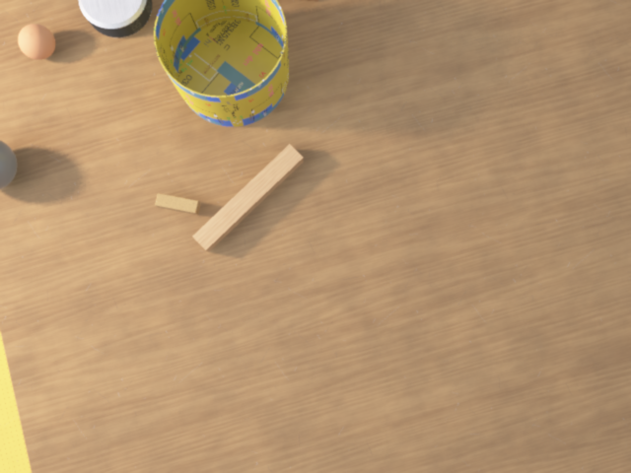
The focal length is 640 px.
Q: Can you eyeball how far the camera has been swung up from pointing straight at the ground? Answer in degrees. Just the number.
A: 7
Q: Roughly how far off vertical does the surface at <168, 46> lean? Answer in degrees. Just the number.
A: 1
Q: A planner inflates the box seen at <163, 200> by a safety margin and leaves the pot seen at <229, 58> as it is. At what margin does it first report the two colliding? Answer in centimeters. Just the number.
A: 10.1
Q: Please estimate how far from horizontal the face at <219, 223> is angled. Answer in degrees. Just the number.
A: 0
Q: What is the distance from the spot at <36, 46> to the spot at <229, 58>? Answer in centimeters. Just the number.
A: 23.2
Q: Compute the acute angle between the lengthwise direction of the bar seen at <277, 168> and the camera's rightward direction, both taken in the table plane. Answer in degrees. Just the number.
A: 44
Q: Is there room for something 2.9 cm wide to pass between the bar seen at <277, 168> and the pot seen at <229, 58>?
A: yes
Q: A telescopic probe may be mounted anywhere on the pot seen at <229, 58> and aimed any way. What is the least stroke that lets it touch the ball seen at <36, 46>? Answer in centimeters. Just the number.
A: 15.1
